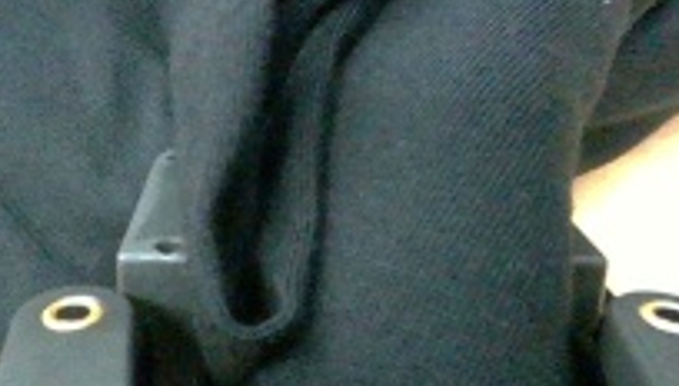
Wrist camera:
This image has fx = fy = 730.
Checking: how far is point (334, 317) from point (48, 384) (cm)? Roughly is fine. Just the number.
3
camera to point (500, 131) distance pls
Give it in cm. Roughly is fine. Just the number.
7
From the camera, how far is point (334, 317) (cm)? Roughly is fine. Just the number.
7
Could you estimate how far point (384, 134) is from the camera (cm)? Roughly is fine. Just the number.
8
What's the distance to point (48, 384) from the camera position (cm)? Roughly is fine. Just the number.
6
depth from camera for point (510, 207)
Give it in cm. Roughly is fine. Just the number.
7
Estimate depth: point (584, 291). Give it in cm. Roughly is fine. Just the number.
8
